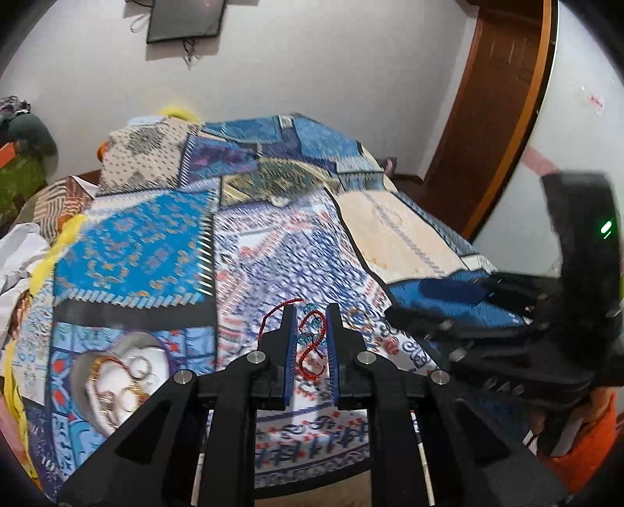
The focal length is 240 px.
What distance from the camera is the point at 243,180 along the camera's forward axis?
1.390ft

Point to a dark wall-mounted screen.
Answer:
(183, 20)

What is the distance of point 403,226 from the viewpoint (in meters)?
0.359

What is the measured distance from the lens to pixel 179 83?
0.926 m

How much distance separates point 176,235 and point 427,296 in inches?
11.18

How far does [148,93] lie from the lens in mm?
876

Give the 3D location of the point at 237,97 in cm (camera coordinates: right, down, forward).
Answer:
(-43.8, -89.5, 113.9)

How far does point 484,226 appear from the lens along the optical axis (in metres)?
1.061

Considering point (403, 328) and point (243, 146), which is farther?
point (243, 146)

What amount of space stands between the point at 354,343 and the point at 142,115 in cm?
154.5

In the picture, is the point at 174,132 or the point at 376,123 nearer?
the point at 174,132

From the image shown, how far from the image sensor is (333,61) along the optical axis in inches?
45.21

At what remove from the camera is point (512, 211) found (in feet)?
2.851

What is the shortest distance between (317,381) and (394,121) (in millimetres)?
1964

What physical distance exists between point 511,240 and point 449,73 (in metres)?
1.570

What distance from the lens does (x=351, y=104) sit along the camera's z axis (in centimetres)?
142.1

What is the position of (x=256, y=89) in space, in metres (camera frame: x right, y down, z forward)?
(-0.330, -0.949, 1.142)

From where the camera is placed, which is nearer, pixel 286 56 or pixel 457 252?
pixel 457 252
